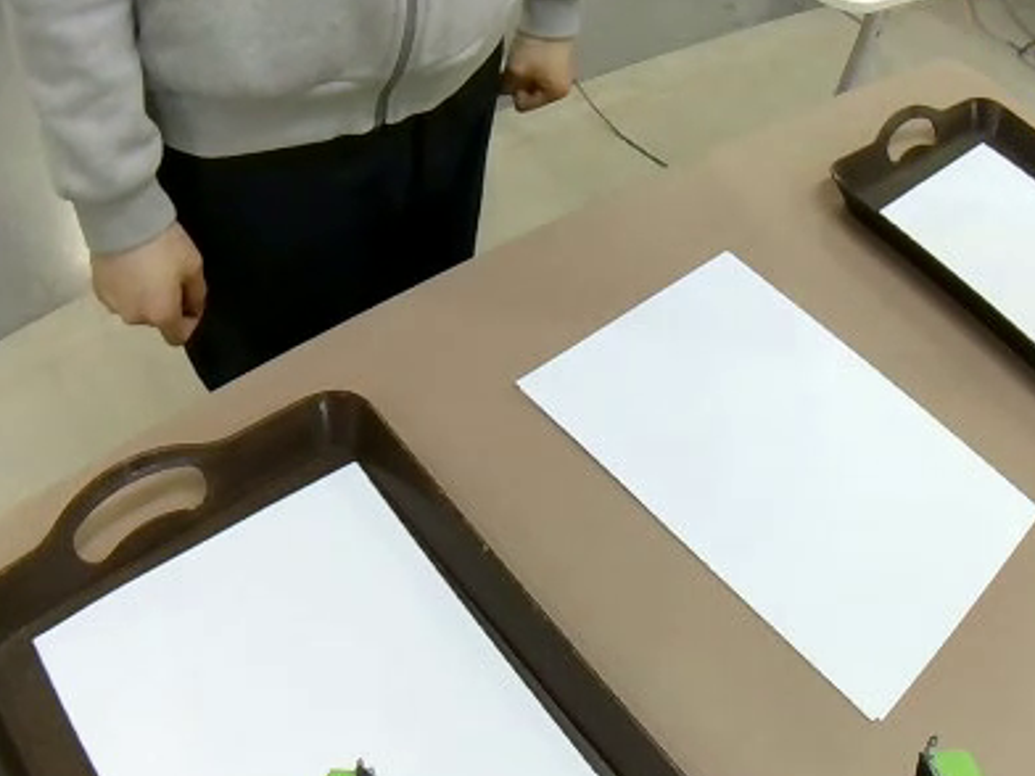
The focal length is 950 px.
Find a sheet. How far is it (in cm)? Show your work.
Location: (817, 489)
Edges: (633, 309), (960, 620)
Apparent span = sqrt((960 - 633)^2 + (620 - 309)^2) = 451 px
True span: about 29.7 cm
Depth = focal length * true span / apparent span = 950 * 29.7 / 451 = 62.6 cm
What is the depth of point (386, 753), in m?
0.449
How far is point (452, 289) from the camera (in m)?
0.624
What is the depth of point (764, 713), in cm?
50.4
